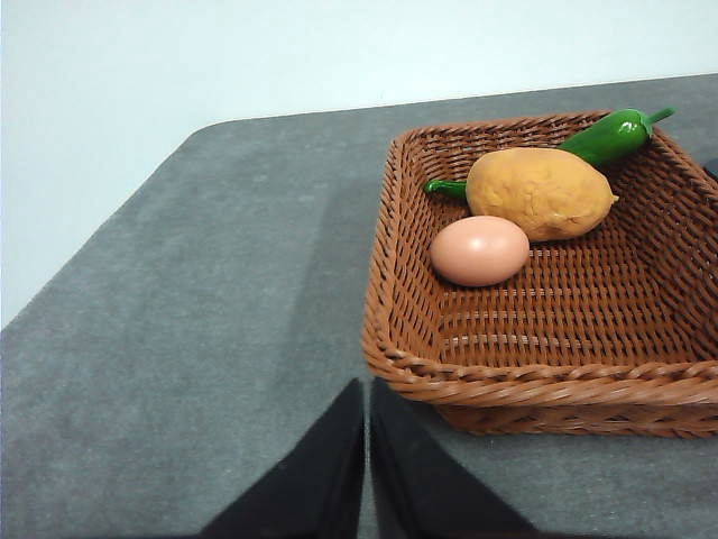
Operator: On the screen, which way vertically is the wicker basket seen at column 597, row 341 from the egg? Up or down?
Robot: down
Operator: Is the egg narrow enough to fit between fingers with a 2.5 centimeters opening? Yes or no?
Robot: no
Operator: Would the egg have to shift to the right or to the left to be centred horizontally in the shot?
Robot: left
